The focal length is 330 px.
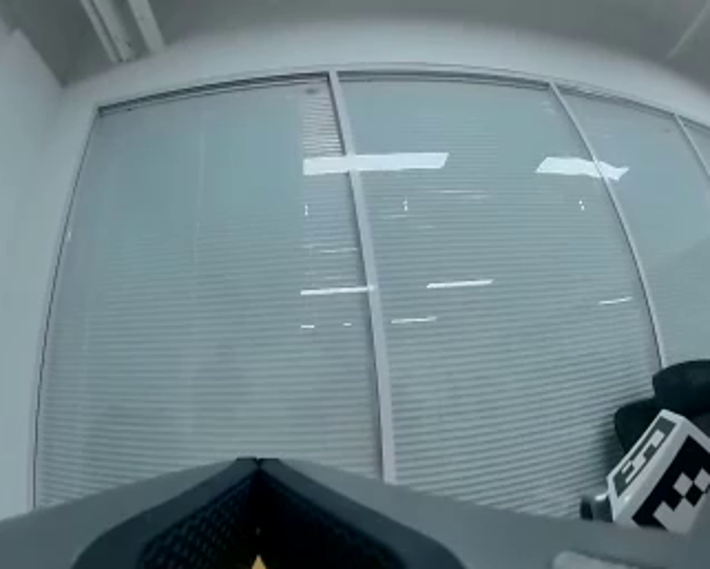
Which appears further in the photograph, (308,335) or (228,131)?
(228,131)

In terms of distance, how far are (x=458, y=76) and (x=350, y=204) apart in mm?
883

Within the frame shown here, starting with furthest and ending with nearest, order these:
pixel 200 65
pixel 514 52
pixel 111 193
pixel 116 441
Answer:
1. pixel 514 52
2. pixel 200 65
3. pixel 111 193
4. pixel 116 441

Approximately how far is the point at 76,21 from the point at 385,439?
2.458 metres

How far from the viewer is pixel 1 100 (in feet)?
2.383

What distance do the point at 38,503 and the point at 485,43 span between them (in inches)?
104.81

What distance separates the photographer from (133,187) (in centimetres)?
99.6

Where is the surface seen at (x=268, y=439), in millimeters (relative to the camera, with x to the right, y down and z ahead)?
(-212, 413, 809)

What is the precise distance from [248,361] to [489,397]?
69.4 centimetres

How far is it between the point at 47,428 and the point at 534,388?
1.494 meters

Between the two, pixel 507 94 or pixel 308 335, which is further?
pixel 507 94

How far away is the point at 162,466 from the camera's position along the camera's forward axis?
72.3cm

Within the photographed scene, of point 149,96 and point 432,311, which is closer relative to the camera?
point 432,311

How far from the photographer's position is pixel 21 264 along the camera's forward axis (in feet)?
2.602

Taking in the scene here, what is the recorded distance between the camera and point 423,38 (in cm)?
146.8

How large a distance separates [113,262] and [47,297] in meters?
0.267

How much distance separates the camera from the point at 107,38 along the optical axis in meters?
1.073

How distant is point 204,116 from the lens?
114.9 centimetres

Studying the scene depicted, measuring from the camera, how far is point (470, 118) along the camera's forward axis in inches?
51.89

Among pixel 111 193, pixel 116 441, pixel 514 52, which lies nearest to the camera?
pixel 116 441

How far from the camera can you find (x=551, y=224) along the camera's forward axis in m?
1.197

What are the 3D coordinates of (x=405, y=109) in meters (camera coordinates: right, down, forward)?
(0.223, -0.679, 1.280)

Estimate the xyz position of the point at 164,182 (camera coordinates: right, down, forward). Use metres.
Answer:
(-0.647, -0.376, 1.020)
